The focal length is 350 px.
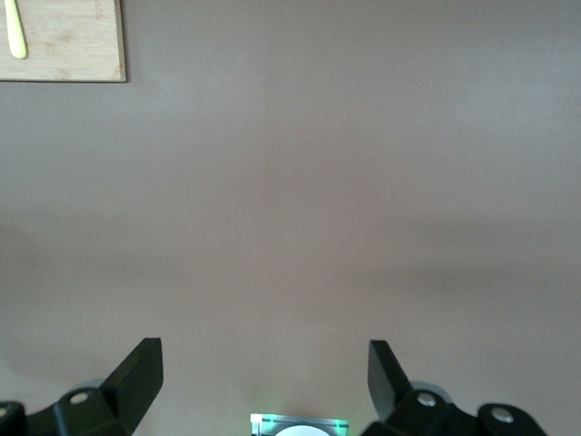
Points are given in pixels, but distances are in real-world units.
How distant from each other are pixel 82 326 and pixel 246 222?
399 millimetres

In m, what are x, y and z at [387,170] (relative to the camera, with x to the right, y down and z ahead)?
(0.156, -0.081, 0.581)

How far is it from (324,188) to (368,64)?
20.5 centimetres

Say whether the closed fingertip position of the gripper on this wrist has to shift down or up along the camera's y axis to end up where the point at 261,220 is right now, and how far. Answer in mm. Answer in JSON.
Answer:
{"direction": "up", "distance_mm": 58}

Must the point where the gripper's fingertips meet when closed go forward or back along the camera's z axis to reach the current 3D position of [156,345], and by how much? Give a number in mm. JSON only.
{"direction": "back", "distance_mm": 22}

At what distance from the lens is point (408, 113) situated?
559 millimetres

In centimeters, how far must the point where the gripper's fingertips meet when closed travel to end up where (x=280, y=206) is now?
45.0

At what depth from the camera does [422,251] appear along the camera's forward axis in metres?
0.610

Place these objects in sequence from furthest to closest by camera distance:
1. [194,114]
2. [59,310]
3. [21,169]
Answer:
1. [59,310]
2. [21,169]
3. [194,114]

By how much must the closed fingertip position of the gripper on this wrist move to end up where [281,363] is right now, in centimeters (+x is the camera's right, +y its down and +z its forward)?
(-1.0, 22.0, 51.6)

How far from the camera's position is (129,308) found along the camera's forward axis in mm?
671

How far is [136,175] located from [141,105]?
4.65 inches

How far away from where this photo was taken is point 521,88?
54.0 cm

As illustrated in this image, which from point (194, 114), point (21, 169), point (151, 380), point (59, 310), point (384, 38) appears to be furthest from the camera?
point (59, 310)

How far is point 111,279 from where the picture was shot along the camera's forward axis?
2.163 feet

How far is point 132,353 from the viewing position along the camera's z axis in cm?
13.3

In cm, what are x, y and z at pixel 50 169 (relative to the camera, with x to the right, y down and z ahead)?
(-42.9, -8.9, 61.6)

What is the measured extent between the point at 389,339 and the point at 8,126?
2.549 feet

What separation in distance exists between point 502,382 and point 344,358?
11.93 inches

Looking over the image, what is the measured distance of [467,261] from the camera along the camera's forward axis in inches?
23.99

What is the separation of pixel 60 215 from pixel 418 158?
640mm

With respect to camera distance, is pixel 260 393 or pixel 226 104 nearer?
pixel 226 104

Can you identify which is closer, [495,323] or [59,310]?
[495,323]

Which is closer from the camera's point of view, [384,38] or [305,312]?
[384,38]

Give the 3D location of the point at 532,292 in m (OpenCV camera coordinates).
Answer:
(0.424, 0.130, 0.616)

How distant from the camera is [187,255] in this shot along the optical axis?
25.14 inches

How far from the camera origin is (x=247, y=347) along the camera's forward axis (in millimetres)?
676
